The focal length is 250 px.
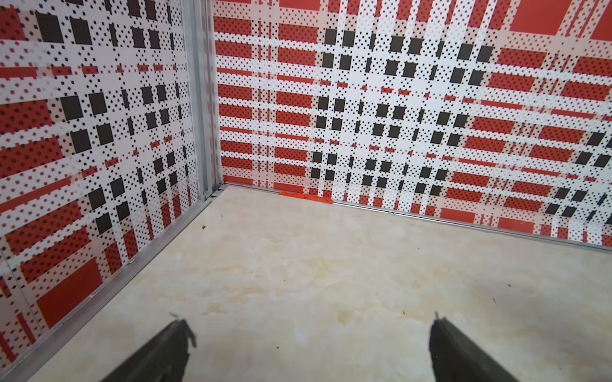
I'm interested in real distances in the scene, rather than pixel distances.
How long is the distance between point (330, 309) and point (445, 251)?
8.87 inches

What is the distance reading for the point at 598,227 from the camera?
496 millimetres

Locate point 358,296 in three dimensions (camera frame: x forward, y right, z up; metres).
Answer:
(0.307, 0.064, -0.119)

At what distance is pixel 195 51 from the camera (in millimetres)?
432

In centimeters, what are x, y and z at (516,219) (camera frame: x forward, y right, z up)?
(51.9, 43.5, -5.6)

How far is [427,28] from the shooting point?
401 mm

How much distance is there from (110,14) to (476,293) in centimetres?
54.9

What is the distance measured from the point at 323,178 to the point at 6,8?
1.489ft

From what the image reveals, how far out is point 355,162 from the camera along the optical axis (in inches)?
20.53

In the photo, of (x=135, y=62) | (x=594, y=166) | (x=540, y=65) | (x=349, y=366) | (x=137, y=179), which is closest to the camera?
(x=349, y=366)

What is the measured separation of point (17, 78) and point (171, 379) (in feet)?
0.95

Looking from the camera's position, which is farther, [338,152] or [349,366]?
[338,152]

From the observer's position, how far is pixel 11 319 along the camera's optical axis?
24.7 centimetres

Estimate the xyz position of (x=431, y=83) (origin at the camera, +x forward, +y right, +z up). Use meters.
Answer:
(0.437, 0.217, 0.174)

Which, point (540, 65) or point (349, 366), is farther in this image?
point (540, 65)

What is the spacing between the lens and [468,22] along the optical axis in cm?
39.0

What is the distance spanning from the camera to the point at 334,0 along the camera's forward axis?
1.321 ft

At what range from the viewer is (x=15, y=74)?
0.722 feet

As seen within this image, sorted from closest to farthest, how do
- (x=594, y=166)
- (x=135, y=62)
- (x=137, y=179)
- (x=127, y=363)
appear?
(x=127, y=363)
(x=135, y=62)
(x=137, y=179)
(x=594, y=166)

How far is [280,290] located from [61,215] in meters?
0.25

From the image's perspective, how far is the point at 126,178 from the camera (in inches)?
13.94

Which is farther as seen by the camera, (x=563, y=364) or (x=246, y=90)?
(x=246, y=90)

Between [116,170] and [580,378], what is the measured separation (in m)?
0.56
